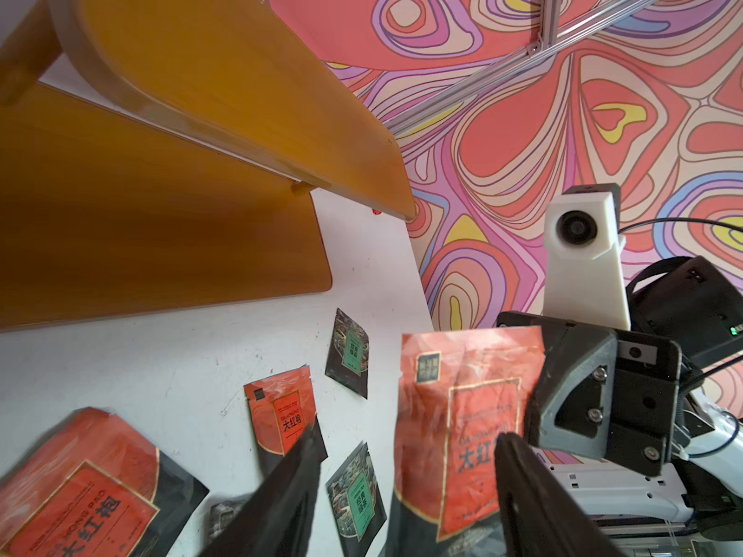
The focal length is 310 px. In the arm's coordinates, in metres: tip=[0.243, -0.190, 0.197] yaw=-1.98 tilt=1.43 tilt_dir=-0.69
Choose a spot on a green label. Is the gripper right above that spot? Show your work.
Green label: pixel (355, 346)
Going straight down, the gripper lands at: (79, 511)
Gap right in the picture: about 0.192 m
Gap up in the picture: about 0.199 m
Picture right, in the arm's axes = (cos(yaw), sin(yaw)) = (cos(-1.98), sin(-1.98)) = (-0.398, -0.917)
Picture up, in the arm's axes = (-sin(yaw), cos(yaw)) = (0.917, -0.398)
Move = gap right * picture right + gap up * picture up = 0.192 * (-0.398, -0.917) + 0.199 * (0.917, -0.398) = (0.106, -0.255) m
New position = tip + move = (0.243, -0.190) + (0.106, -0.255) = (0.349, -0.445) m
Length of the move = sqrt(0.106^2 + (-0.255)^2) = 0.276 m
Lined up (within 0.02 m)? 0.276 >= 0.02, so no
